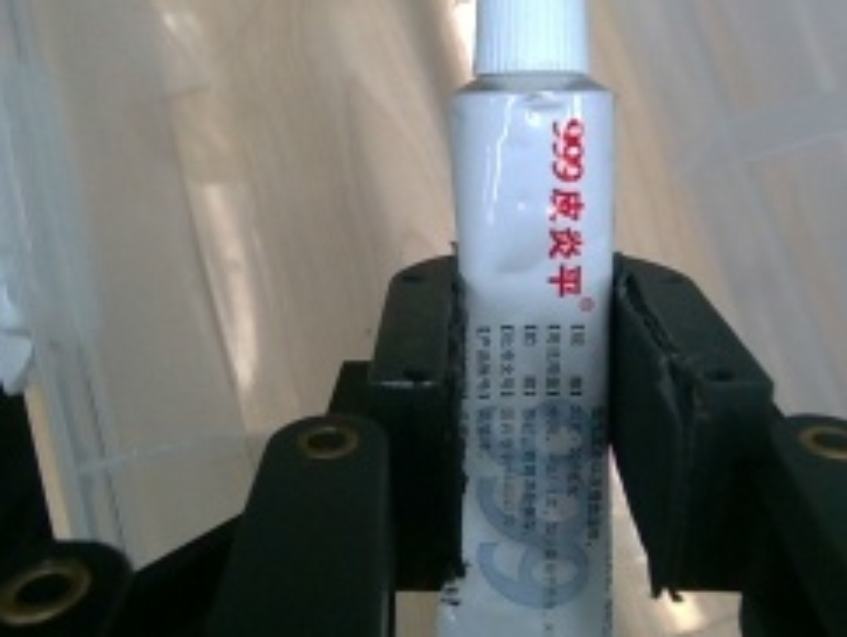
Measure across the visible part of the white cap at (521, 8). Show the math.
Physical size ≈ 1.3 cm
Edge pixels: (477, 8), (582, 8)
Size in the image = 582 - 477 = 105 px
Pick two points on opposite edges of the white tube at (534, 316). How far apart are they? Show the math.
Physical size ≈ 1.7 cm
Edge pixels: (467, 316), (607, 316)
Size in the image = 607 - 467 = 140 px
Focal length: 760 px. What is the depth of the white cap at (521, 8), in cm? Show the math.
Distance from the camera = focal length * physical size / size in the image = 760 * 1.3 / 105 = 9.4 cm
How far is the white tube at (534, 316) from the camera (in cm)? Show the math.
Distance from the camera = focal length * physical size / size in the image = 760 * 1.7 / 140 = 9.2 cm
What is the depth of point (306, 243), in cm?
24.8
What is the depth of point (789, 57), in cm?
26.5
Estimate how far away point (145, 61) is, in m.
0.259
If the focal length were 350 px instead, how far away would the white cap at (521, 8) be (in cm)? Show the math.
Distance from the camera = focal length * physical size / size in the image = 350 * 1.3 / 105 = 4.3 cm
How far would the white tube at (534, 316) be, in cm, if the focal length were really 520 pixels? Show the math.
Distance from the camera = focal length * physical size / size in the image = 520 * 1.7 / 140 = 6.3 cm
